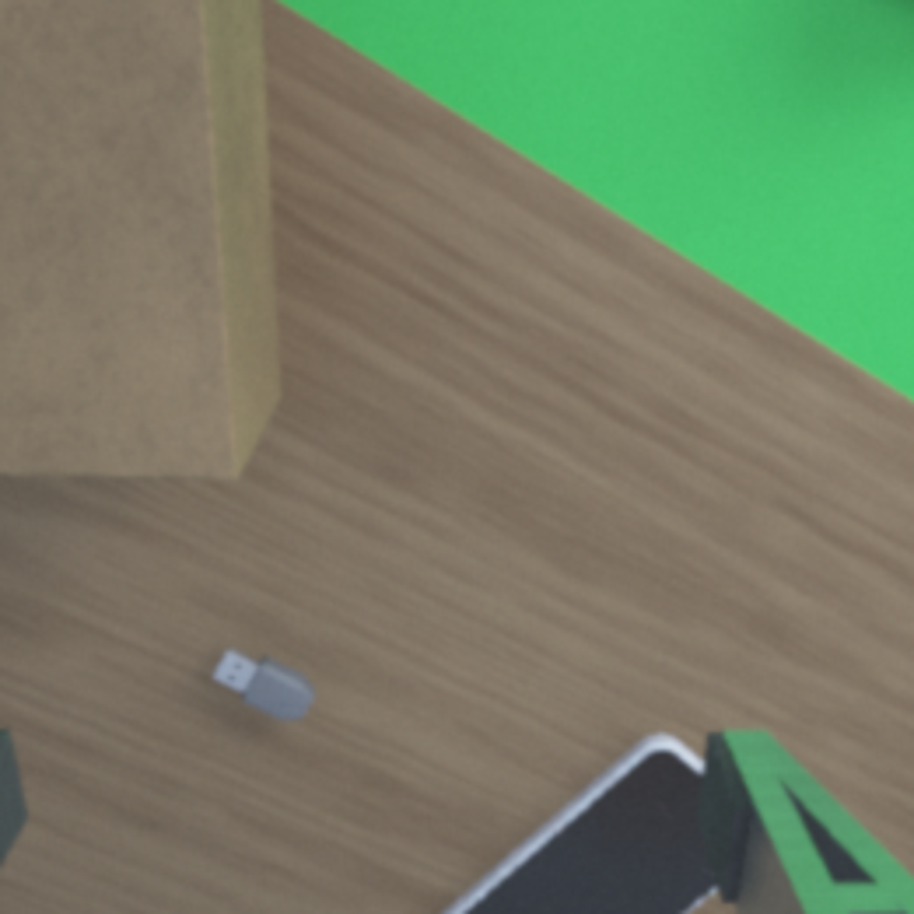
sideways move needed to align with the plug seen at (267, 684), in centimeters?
From here, 5.8 centimeters to the left.
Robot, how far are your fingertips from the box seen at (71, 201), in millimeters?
Roughly 188 millimeters.
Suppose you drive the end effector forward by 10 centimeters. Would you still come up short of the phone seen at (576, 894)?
Yes.
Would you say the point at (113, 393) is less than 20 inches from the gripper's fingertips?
Yes.
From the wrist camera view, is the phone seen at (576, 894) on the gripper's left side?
No.
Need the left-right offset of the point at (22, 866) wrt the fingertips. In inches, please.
Approximately 6.3 inches to the left.
